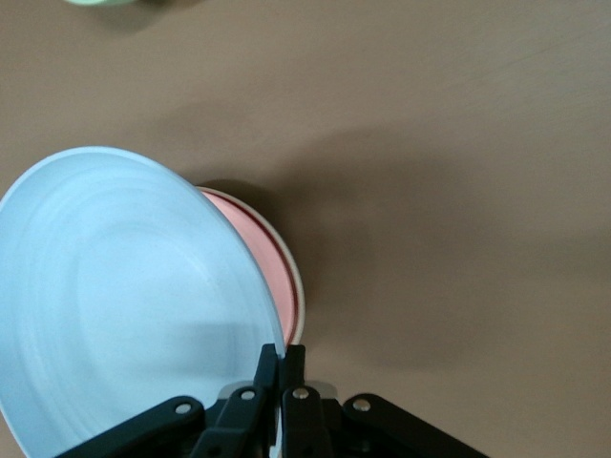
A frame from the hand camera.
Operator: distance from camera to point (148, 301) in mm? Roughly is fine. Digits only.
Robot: 208
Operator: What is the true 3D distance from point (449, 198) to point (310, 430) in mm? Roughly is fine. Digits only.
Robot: 228
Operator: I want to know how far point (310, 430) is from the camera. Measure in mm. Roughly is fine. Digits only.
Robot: 92
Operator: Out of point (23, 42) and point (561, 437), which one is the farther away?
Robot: point (23, 42)
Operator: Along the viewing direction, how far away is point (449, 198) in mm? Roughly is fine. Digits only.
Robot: 280
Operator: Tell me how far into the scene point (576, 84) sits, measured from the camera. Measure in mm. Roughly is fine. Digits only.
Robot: 236
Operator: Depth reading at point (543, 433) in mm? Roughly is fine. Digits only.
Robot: 300
